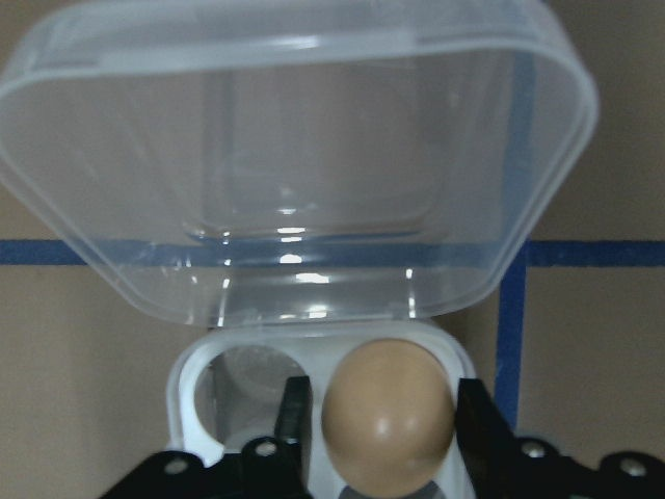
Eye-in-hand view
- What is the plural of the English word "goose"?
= It's "geese".
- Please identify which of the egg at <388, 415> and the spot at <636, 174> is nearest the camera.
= egg at <388, 415>
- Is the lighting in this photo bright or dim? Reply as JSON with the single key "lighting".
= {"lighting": "dim"}
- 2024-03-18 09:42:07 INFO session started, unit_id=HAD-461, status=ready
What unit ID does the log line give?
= HAD-461
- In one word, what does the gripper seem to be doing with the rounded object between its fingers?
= Grasping
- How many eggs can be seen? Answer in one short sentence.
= There is one egg.
